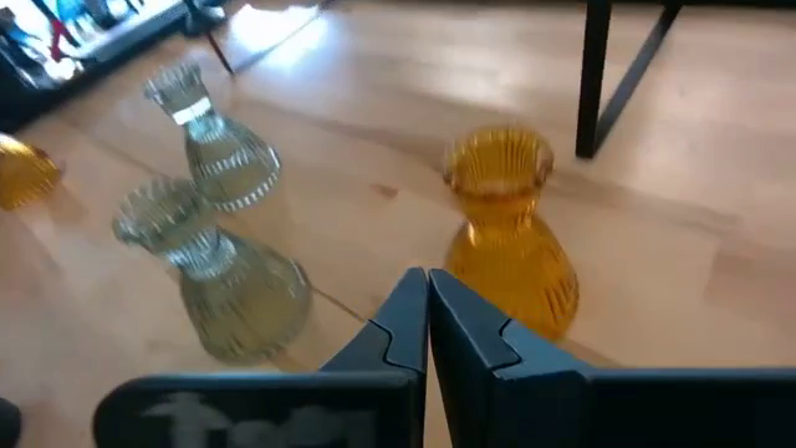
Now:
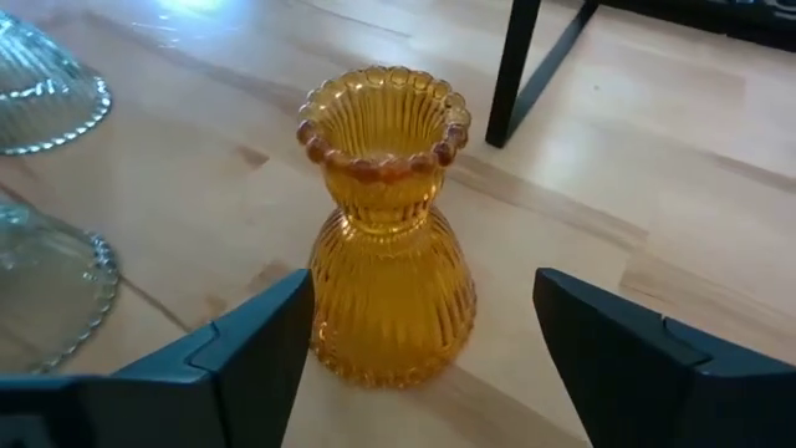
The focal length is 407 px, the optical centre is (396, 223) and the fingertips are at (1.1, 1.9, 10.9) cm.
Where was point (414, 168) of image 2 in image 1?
[519, 191]
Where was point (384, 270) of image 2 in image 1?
[504, 265]
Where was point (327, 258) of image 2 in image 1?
[462, 258]
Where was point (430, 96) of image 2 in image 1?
[524, 142]
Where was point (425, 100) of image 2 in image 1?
[521, 145]
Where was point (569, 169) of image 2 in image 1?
[659, 172]
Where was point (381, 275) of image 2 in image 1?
[502, 269]
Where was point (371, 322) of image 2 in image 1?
[497, 304]
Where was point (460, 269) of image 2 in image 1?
[563, 262]
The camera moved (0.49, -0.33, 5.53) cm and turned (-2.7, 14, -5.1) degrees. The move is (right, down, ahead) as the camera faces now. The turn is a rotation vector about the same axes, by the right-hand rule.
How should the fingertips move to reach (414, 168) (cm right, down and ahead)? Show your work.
Same point in image 1: (519, 191)
Lens distortion: small
Corrected for the turn = (519, 191) rotated by (2.7, -14, 5.1) degrees = (419, 180)
Parallax in y = 180 - 168 = 12 px
Pixels from centre = 180 - 223 = -43 px
Depth = (focal length * move down - pixels from centre * move ahead) / parallax = (407 * (-0.33) - (-43) * 5.53) / 12 = (-134.31 - (-237.79)) / 12 = 103.48 / 12 = 8.6 cm
Right of the camera = (x - centre x) * depth / focal length = (414 - 396) * 8.6 / 407 = 0.4 cm
Down from the camera = (y - centre y) * depth / focal length = (168 - 223) * 8.6 / 407 = -1.2 cm
Offset = (right, down, depth) - fingertips = (0.4, -1.2, 8.6) - (1.1, 1.9, 10.9) = (-0.7, -3.1, -2.3) cm
If I closed now, would that point be between the fingertips? no
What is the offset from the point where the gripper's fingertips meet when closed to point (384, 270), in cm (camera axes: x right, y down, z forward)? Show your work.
Same point in image 1: (504, 265)
Lens distortion: small
Corrected for the turn = (504, 265) rotated by (2.7, -14, 5.1) degrees = (399, 249)
Parallax in y = 249 - 270 = -21 px
Pixels from centre = 249 - 223 = 26 px
Depth = (focal length * move down - pixels from centre * move ahead) / parallax = (407 * (-0.33) - 26 * 5.53) / (-21) = (-134.31 - 143.78) / (-21) = -278.09 / (-21) = 13.2 cm
Right of the camera = (x - centre x) * depth / focal length = (384 - 396) * 13.2 / 407 = -0.4 cm
Down from the camera = (y - centre y) * depth / focal length = (270 - 223) * 13.2 / 407 = 1.5 cm
Offset = (right, down, depth) - fingertips = (-0.4, 1.5, 13.2) - (1.1, 1.9, 10.9) = (-1.5, -0.4, 2.3) cm
If I closed now, would that point be between the fingertips? no
